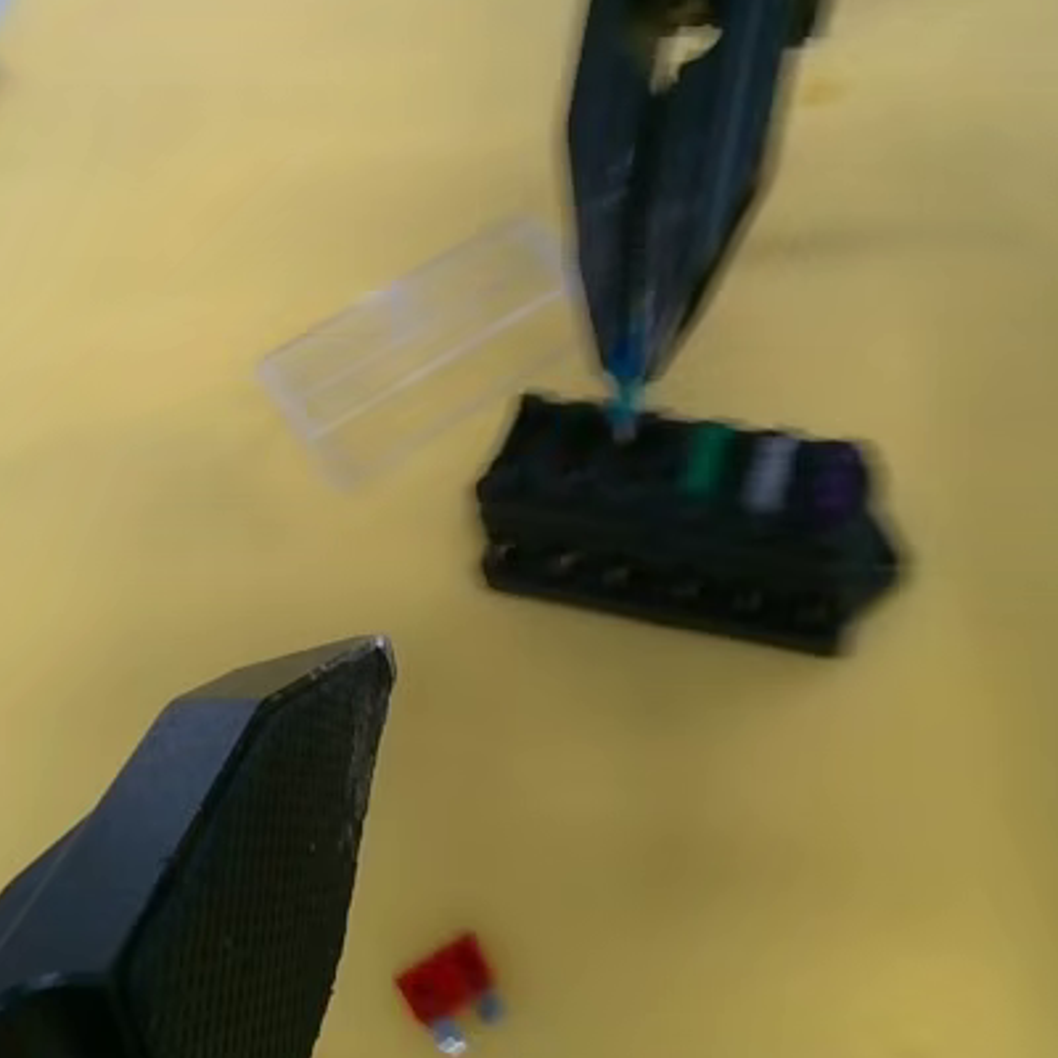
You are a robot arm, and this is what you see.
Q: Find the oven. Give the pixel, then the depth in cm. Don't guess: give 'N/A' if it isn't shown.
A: N/A
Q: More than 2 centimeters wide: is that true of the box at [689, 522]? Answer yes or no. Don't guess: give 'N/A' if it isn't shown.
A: Yes.
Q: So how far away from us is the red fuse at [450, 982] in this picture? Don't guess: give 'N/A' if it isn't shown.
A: Roughly 21.4 centimeters.
